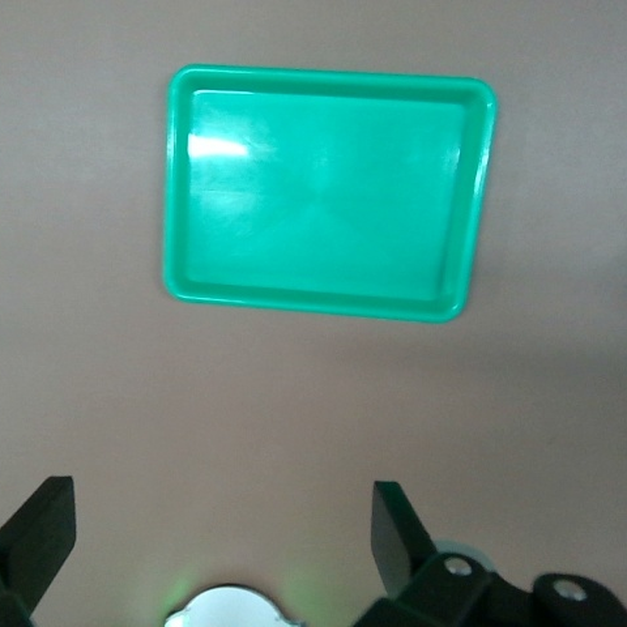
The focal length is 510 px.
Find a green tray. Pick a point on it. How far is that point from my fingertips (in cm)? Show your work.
Where the fingertips would meet: pixel (224, 510), depth ≈ 16.4 cm
Green tray: pixel (325, 190), depth ≈ 56.1 cm
Forward = object depth − fingertip depth = 56.1 − 16.4 = 39.7 cm
Right of the fingertips ≈ 8.7 cm
Down from the fingertips ≈ -20.5 cm
Total distance = √(forward² + right² + down²) = √(39.7² + 8.7² + (-20.5)²) = 45.5 cm
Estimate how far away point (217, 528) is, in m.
0.677
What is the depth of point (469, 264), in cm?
54.7
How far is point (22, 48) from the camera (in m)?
0.554
